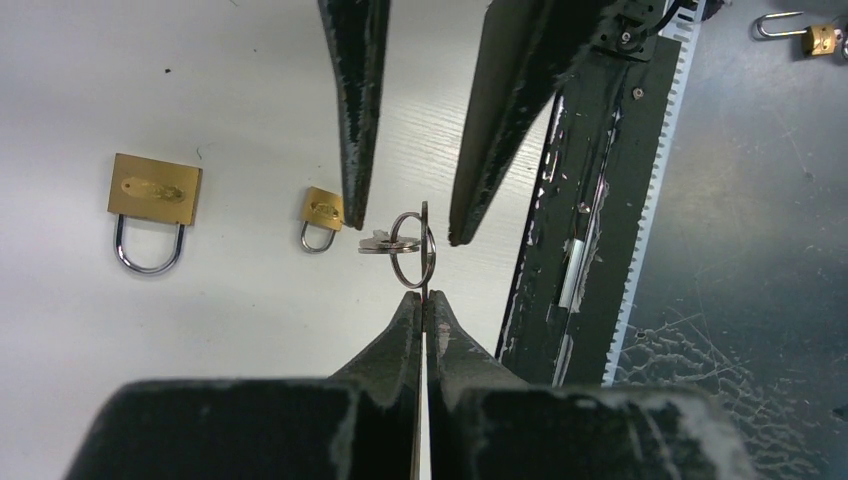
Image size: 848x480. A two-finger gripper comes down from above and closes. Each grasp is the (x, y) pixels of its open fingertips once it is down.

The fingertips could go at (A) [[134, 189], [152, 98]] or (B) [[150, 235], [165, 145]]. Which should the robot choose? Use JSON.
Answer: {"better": "B", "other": "finger_hits_object"}

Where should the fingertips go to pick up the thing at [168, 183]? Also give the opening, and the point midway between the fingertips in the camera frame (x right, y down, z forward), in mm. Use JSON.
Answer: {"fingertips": [[153, 232], [165, 149]], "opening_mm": 72, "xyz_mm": [-235, -44, 372]}

